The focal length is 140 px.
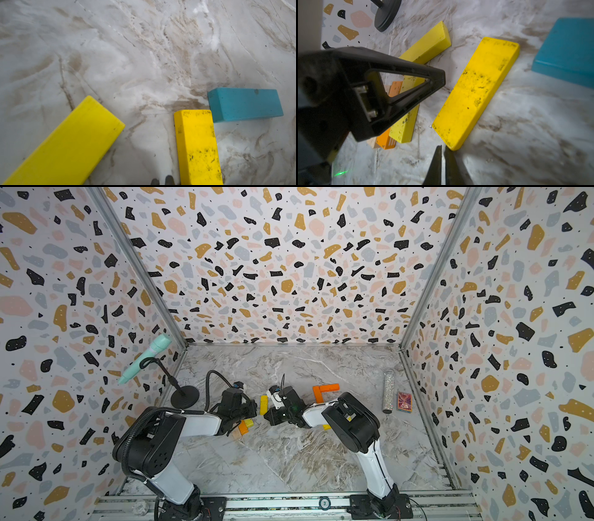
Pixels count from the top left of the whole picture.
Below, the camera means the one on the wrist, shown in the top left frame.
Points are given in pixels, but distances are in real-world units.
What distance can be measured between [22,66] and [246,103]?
182 millimetres

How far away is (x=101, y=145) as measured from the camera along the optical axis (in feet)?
0.279

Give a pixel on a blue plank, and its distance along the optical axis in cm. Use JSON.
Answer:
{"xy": [244, 104], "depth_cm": 13.1}

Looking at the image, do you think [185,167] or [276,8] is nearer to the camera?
[185,167]

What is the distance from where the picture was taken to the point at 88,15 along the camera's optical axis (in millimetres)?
125

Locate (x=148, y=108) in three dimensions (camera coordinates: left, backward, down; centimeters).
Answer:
(-0.1, -11.6, 1.2)

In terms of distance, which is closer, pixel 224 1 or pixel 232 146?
pixel 232 146

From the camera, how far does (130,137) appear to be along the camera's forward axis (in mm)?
105

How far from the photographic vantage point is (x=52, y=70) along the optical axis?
103 millimetres

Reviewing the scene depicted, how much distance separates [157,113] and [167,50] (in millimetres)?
59

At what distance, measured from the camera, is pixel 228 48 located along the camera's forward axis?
0.171 m

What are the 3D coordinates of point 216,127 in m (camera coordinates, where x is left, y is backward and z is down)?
(-0.067, -0.131, 0.032)

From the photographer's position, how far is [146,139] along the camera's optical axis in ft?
0.354

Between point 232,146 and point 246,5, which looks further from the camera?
point 246,5

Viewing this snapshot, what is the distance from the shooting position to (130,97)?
0.375 ft

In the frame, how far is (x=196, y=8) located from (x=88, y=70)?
0.465ft

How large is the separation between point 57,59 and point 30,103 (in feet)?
0.106

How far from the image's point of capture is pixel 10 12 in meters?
0.107
